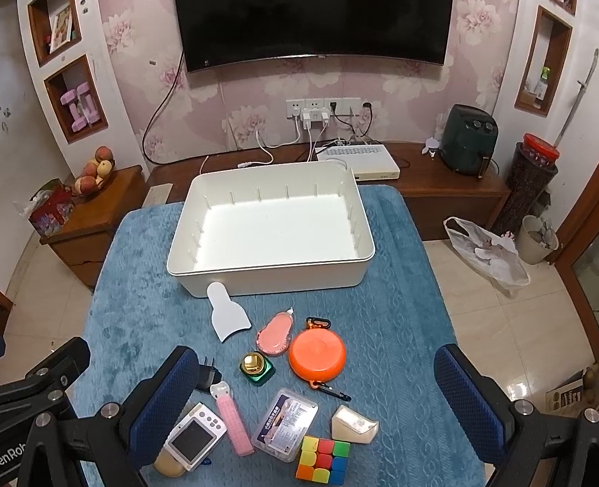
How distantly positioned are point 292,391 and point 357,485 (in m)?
0.155

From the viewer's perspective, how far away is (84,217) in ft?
3.044

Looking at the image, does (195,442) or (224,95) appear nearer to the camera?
(195,442)

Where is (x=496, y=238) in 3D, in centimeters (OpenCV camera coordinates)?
(93.5, -4.3, 111.7)

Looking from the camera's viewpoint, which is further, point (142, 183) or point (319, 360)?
point (142, 183)

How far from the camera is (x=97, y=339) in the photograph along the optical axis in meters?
0.399

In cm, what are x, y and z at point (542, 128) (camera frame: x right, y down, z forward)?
(131.4, -68.0, 103.4)

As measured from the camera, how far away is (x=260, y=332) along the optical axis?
1.280 ft

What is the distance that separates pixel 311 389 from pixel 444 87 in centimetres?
136.8

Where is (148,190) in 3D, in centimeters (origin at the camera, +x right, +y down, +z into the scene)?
(-71.3, -25.9, 118.4)

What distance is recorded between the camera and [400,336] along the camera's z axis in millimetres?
382

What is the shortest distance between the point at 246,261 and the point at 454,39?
1.280 meters

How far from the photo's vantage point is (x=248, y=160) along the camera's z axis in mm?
1233

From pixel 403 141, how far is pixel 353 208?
102.5 cm

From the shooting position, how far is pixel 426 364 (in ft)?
1.146

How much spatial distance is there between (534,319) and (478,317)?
0.361 m

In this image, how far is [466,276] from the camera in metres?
1.199

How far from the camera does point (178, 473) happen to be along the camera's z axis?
25.3 cm

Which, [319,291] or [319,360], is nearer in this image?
[319,360]

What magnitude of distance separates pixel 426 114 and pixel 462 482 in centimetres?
141.5

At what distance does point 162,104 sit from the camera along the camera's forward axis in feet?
3.493

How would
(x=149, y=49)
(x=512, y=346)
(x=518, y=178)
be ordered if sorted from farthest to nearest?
(x=518, y=178) → (x=512, y=346) → (x=149, y=49)

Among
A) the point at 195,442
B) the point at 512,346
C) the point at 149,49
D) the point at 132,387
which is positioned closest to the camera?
the point at 195,442
